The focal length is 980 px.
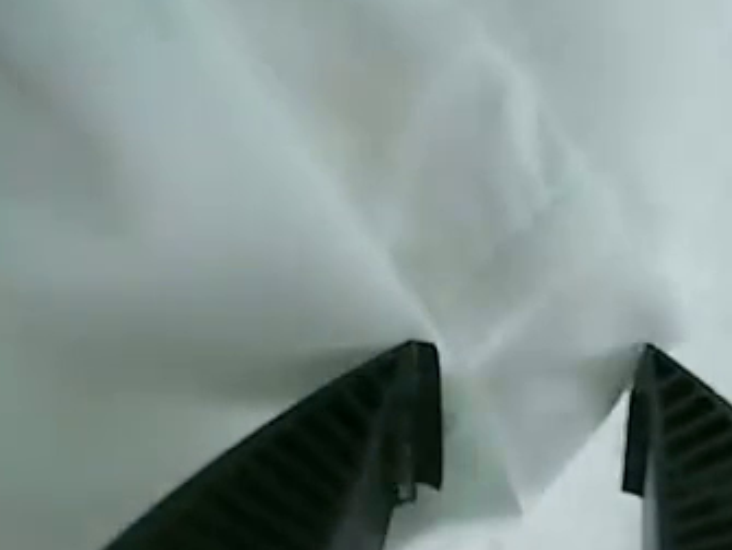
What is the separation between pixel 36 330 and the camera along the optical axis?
0.140 m

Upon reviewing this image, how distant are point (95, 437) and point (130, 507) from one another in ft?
0.037

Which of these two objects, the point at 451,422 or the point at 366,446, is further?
the point at 451,422

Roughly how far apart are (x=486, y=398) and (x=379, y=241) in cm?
2.7

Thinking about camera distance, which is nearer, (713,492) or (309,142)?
(713,492)

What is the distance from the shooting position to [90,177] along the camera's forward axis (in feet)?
0.436

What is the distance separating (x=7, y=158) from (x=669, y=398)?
90 mm

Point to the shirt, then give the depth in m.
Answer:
[210,108], 0.130 m

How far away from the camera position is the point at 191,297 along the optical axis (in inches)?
5.38

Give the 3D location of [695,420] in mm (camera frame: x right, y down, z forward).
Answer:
(38, 17, 112)

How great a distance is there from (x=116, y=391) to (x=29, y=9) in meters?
0.051

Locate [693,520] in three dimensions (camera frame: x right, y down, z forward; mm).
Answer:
(32, 25, 96)

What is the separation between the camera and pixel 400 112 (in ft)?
0.423

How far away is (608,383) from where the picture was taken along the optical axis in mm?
137

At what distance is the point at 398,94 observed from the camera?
0.421 feet

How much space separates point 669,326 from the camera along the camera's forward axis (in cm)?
13.5

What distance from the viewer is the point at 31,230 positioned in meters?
0.136
